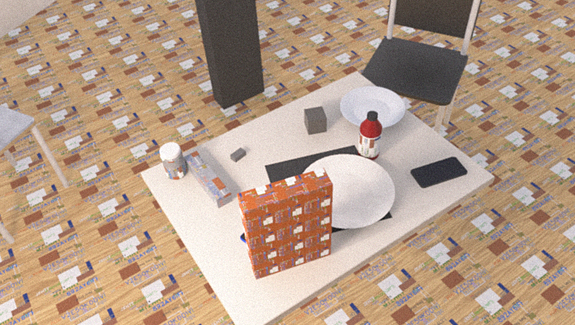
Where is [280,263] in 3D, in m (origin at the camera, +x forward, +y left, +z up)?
(1.192, 0.017, -0.240)

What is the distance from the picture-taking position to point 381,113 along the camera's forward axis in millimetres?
1589

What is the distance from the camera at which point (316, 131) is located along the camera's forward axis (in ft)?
5.042

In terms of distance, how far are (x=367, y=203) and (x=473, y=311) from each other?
3.344 feet

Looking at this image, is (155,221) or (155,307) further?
(155,221)

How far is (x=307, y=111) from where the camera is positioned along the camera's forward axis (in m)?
1.531

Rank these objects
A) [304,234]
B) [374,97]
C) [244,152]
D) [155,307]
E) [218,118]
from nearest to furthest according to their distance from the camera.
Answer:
[304,234]
[244,152]
[374,97]
[155,307]
[218,118]

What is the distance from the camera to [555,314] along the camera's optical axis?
79.66 inches

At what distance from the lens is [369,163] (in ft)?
4.667

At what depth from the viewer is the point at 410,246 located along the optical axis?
2.274 m

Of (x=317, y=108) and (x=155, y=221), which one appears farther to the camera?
(x=155, y=221)

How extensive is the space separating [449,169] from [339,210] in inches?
13.49

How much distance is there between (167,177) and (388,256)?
119.3 centimetres

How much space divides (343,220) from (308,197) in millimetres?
285

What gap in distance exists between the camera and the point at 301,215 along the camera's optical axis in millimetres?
1085

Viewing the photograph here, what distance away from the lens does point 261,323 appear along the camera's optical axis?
3.708 feet

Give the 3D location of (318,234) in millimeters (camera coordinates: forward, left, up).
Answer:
(1162, -73, -167)

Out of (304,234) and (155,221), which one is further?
(155,221)

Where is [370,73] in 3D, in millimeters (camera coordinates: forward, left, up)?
(2407, -400, 427)

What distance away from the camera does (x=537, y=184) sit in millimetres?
2485

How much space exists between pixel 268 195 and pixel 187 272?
1334 millimetres

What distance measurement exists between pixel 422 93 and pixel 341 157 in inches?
39.80

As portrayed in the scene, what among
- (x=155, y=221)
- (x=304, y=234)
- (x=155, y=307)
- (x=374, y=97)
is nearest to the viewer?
(x=304, y=234)
